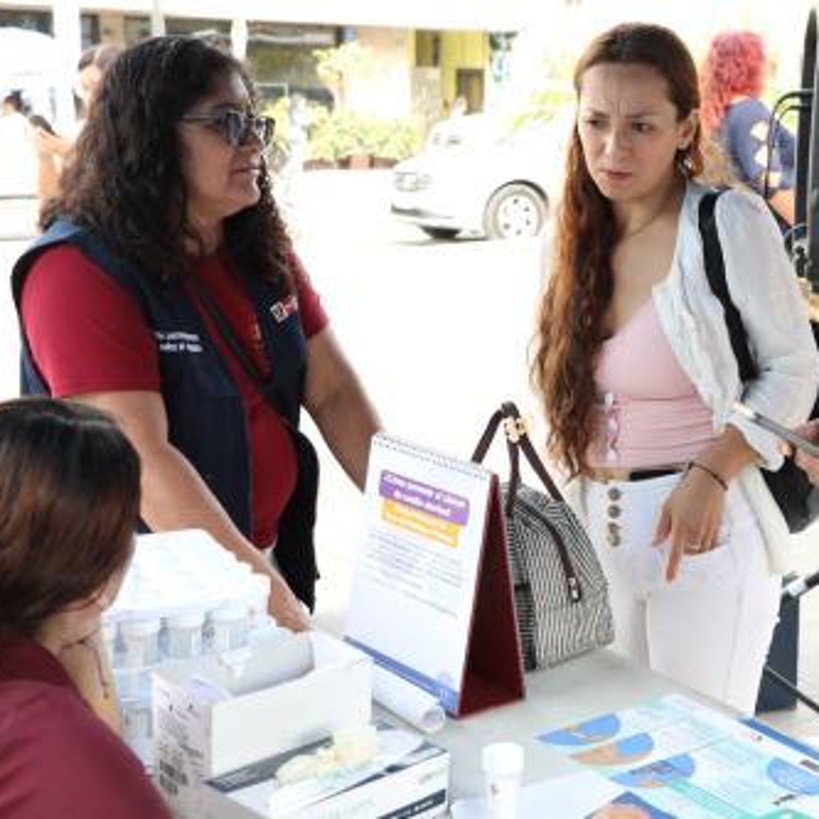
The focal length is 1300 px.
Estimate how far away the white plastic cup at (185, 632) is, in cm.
138.2
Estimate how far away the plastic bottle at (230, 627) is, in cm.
139.3
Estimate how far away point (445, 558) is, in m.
1.567
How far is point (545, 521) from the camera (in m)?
1.669
